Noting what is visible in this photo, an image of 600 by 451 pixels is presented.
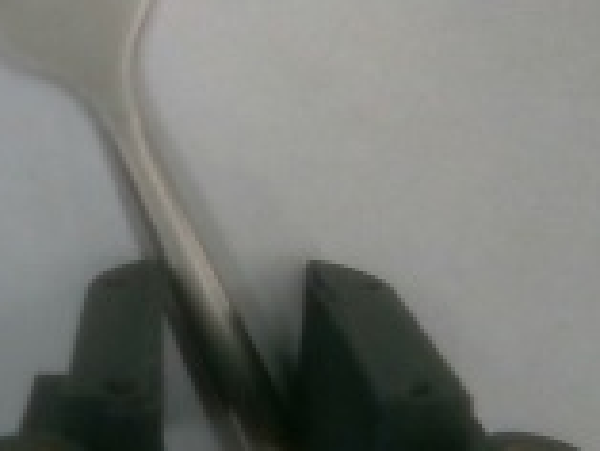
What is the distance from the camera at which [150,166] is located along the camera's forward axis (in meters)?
0.106

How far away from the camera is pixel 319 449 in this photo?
0.282 feet

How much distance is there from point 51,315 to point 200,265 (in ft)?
0.068

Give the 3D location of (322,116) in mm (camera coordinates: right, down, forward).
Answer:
(2, -14, 109)

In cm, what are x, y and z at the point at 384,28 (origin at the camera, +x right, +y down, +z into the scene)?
(1.0, -2.5, 11.0)

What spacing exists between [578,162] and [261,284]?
0.044 m

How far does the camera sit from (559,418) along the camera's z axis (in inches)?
4.62

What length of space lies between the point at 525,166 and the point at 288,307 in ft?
0.117

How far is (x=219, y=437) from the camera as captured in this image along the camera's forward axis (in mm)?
97

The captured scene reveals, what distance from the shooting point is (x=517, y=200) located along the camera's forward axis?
0.114 metres

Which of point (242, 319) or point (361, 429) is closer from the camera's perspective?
point (361, 429)

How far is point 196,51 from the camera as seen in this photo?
0.348 ft

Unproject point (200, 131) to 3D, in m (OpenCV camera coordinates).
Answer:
(-0.013, -0.012, 0.107)

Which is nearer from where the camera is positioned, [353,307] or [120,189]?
[353,307]

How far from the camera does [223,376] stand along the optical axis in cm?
9.5

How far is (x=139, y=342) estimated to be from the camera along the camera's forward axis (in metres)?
0.075

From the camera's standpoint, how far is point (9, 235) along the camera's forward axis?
4.07 inches

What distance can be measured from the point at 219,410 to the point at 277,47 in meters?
0.046

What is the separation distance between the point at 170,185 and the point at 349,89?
1.02 inches

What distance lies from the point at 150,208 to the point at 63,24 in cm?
2.6

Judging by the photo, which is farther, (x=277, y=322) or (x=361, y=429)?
(x=277, y=322)
